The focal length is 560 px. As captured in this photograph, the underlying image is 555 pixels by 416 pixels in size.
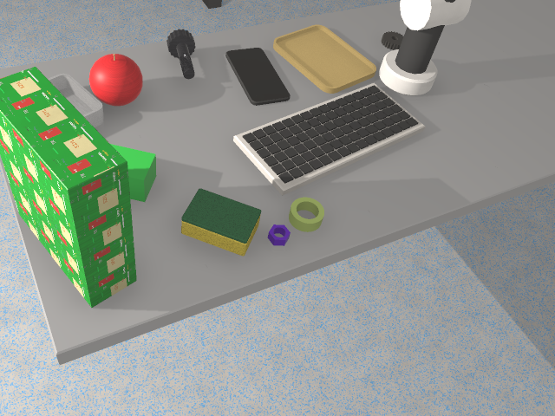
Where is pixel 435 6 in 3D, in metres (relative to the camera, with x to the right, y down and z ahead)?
(0.248, -0.317, 0.893)

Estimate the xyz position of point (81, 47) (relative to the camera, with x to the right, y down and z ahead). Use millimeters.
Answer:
(-798, -653, 2266)

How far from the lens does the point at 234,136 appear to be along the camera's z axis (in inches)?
34.27

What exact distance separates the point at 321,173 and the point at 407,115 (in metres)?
0.22

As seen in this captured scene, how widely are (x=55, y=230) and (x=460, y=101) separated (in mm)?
746

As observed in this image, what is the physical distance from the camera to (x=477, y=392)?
154.7cm

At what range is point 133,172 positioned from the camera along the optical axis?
2.459 feet

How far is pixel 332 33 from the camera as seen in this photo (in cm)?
110.1

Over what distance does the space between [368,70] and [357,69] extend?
2.0 centimetres

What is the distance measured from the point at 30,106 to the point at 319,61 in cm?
60.9

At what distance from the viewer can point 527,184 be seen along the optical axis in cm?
92.1

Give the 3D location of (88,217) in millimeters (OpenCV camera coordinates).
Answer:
(-186, 10, 549)

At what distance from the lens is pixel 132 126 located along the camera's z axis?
0.87 metres

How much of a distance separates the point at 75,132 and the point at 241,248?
26.7cm

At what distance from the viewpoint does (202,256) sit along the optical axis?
2.406 ft

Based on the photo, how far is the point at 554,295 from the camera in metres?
1.80

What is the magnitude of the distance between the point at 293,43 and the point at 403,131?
0.958 ft

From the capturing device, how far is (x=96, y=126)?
0.86 meters
